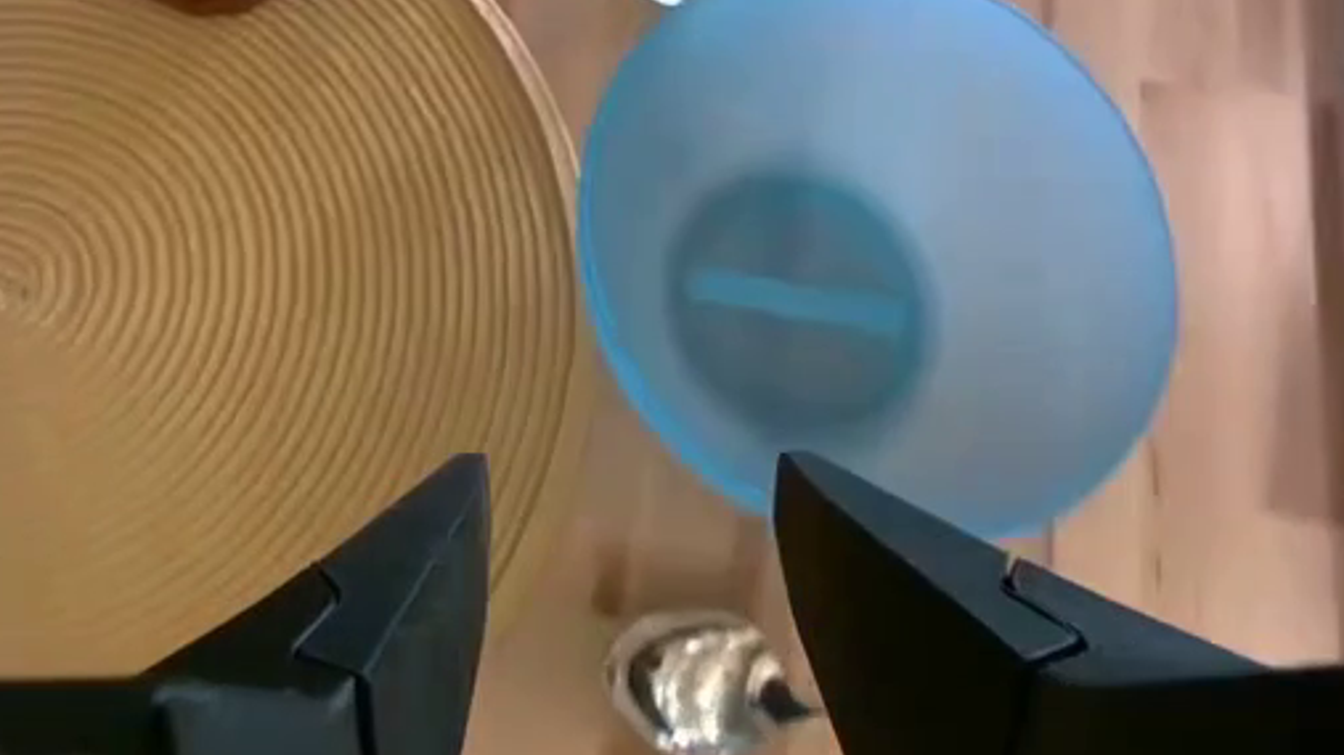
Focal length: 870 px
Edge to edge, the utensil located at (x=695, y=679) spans 5 cm.
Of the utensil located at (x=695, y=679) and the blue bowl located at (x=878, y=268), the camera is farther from the blue bowl.
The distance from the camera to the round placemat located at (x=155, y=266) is 27 cm.
